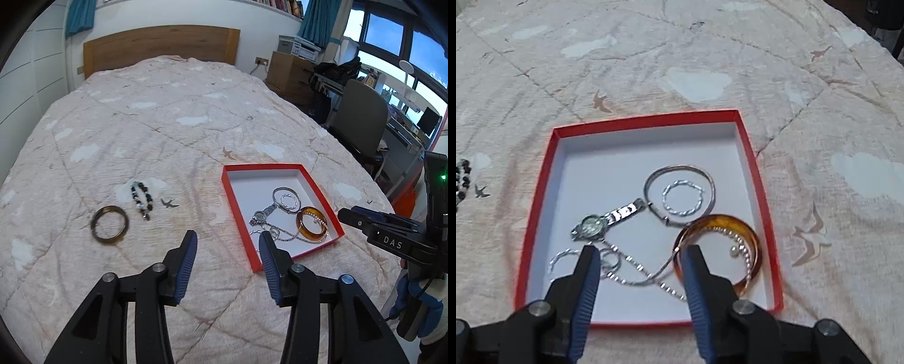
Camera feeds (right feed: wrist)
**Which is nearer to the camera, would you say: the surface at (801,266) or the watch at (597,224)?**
Pretty sure it's the surface at (801,266).

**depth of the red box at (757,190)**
Roughly 25.2 cm.

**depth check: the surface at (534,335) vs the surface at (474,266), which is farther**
The surface at (474,266) lies farther out.

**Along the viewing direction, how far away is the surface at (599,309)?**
22.2 cm or so.

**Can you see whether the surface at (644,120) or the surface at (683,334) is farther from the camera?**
That's the surface at (644,120).

